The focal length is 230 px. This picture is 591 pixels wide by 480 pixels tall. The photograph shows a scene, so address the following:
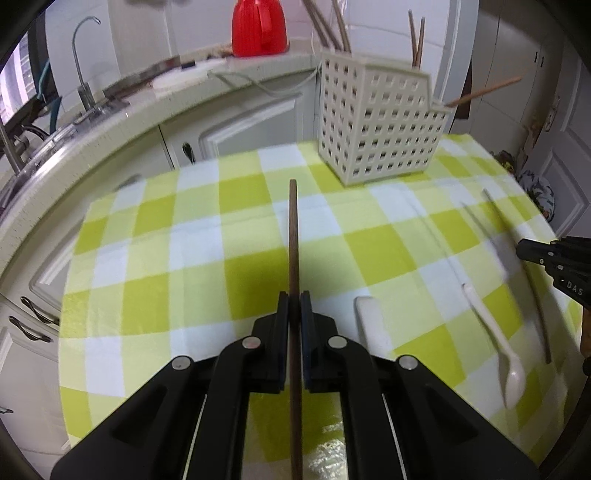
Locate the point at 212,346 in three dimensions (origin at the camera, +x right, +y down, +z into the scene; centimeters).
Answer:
(-6.2, 7.8, 15.3)

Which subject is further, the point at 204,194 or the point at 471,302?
the point at 204,194

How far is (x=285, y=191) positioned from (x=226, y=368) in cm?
21.0

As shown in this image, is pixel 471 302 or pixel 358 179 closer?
pixel 471 302

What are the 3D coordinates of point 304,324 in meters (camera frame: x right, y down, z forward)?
(0.004, 0.035, 0.095)

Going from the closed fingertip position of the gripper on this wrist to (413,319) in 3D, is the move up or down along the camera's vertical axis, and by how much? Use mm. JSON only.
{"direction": "down", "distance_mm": 29}

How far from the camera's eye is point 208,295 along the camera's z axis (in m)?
0.178

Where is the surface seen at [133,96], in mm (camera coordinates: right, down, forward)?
(-326, -296, 302)

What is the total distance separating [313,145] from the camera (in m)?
0.308

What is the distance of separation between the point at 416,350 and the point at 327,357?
0.117 metres

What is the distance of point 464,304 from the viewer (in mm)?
166

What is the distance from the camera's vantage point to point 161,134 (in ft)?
1.024

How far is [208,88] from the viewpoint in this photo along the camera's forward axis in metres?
0.299

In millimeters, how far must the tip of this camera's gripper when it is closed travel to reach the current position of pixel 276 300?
49

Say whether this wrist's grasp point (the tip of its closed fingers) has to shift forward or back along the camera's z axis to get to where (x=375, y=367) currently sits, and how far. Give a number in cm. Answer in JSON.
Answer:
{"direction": "back", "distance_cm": 6.5}

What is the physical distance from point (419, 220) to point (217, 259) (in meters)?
0.213

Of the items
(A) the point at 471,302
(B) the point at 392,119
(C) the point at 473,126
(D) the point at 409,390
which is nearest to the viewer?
(D) the point at 409,390

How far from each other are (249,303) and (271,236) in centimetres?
6.8

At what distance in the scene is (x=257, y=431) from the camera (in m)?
0.115

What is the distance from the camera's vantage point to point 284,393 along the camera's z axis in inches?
5.24

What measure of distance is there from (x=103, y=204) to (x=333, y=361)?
1.198ft

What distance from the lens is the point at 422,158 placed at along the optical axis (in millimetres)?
251

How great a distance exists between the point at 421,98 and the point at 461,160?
0.224 m

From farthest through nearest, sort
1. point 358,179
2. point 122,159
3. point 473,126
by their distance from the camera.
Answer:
point 473,126 → point 122,159 → point 358,179

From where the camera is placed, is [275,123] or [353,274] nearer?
[353,274]

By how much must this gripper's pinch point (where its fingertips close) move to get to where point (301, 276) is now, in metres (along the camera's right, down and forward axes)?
(0.006, -0.007, 0.058)

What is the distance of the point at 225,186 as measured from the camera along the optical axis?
256 mm
